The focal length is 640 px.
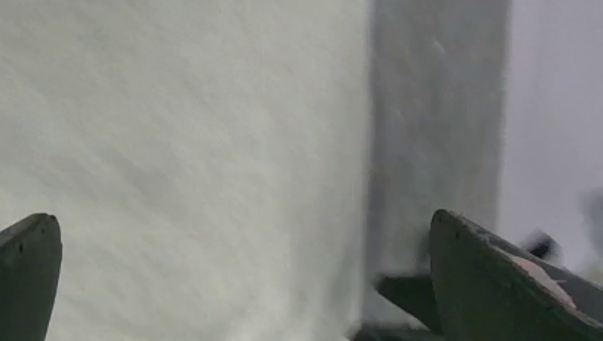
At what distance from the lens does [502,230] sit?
757 mm

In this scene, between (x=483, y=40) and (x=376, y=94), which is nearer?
(x=376, y=94)

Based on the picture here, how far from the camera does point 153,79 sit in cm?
27.5

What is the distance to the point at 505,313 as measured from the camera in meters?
0.108

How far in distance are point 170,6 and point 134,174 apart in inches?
2.97

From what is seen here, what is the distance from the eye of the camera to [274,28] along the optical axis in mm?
333

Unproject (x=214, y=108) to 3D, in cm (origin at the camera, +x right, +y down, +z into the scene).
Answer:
(-4.3, -3.0, 31.1)

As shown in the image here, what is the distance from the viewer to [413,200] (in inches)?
20.87

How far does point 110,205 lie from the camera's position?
0.895 feet

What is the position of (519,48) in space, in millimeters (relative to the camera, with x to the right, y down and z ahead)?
(213, -122, 647)

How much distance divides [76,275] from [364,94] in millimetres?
230

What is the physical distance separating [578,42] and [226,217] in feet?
1.457

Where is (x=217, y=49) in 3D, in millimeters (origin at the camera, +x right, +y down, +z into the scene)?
(-41, -58, 303)

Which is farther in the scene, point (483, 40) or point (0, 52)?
point (483, 40)

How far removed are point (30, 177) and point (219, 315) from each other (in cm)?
15.2

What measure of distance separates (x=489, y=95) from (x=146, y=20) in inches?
16.63

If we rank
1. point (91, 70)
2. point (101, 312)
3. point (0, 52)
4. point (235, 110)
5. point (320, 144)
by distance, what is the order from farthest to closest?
point (320, 144)
point (235, 110)
point (101, 312)
point (91, 70)
point (0, 52)

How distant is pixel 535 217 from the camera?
738mm

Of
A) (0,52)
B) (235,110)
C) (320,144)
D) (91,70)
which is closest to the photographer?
(0,52)

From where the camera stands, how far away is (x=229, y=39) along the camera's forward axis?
0.308 m

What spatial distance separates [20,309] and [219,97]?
0.666ft

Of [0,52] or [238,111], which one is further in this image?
[238,111]

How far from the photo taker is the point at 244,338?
381 millimetres
